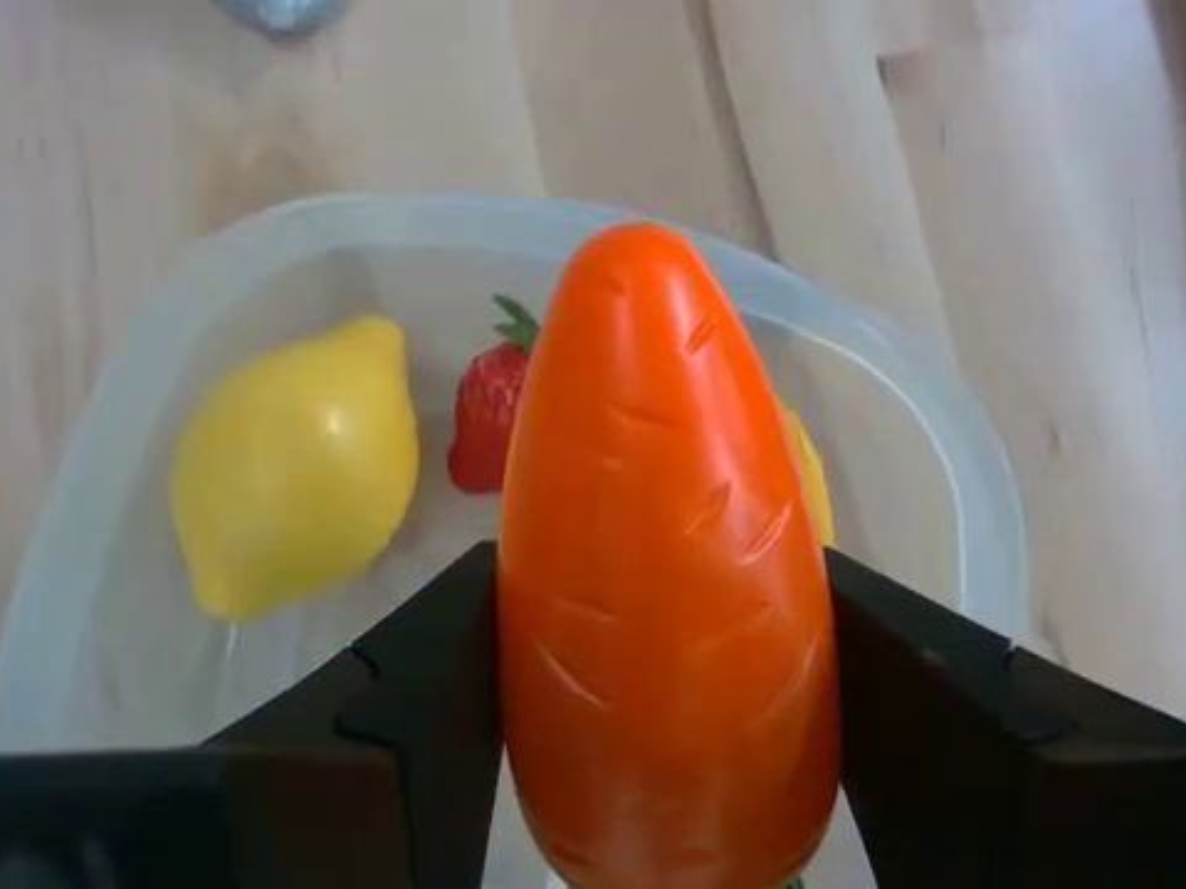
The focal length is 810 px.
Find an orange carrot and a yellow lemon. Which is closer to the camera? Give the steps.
Orange carrot: pixel (665, 618), depth: about 7.8 cm
Yellow lemon: pixel (292, 480), depth: about 14.0 cm
Comparison: 7.8 < 14.0
Closer: orange carrot
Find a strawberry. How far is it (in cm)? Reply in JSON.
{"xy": [495, 374], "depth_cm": 16.1}
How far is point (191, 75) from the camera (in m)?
0.190
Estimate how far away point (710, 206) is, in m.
0.193
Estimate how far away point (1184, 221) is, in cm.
20.0
